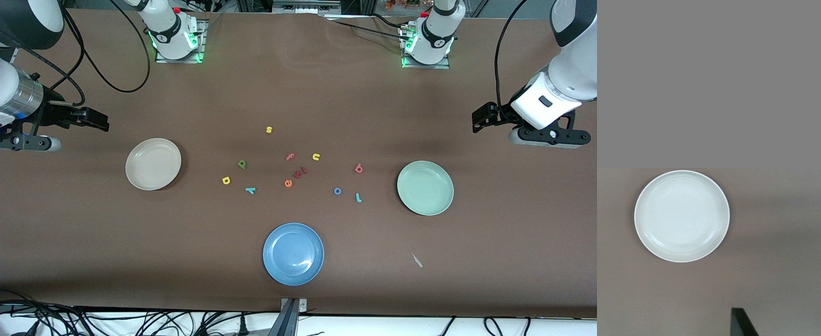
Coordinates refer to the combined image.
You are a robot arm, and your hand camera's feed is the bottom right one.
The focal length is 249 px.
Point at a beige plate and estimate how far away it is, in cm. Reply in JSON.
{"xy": [681, 215], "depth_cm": 53.3}
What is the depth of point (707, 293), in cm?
59.1
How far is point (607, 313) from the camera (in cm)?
60.2
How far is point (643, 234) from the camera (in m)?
0.529
